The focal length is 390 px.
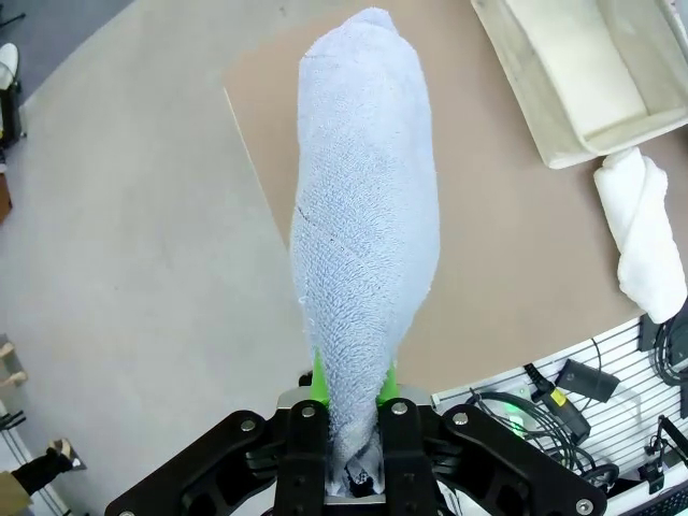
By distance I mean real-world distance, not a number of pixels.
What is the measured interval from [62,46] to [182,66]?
3.089 ft

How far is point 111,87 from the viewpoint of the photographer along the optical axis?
148.9 cm

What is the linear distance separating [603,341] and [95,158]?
2.058 m

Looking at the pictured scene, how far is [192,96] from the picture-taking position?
1430 mm

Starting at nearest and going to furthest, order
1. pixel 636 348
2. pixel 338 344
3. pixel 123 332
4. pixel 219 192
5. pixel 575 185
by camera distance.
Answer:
pixel 338 344
pixel 575 185
pixel 636 348
pixel 219 192
pixel 123 332

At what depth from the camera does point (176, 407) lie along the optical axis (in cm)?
178.1

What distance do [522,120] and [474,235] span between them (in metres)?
0.177

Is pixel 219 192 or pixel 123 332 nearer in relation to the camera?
pixel 219 192

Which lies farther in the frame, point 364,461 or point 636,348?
point 636,348

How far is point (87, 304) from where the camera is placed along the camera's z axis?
5.766 ft

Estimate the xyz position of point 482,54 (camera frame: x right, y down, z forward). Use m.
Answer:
(0.193, -0.287, 0.463)

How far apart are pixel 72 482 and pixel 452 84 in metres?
3.635

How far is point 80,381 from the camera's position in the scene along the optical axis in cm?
191.4

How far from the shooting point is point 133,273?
164.8 cm

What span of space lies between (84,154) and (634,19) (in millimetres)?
2094

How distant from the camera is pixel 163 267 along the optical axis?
1.609 meters

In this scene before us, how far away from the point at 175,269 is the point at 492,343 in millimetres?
1422

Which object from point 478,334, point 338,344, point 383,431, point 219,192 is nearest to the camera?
point 383,431

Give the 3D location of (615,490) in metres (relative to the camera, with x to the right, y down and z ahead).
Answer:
(0.685, 0.574, 0.678)

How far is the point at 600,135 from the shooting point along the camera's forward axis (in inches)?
16.53

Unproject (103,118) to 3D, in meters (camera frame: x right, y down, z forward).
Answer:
(-1.135, -0.681, 1.527)

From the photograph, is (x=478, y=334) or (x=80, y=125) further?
(x=80, y=125)

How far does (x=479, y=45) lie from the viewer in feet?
1.513
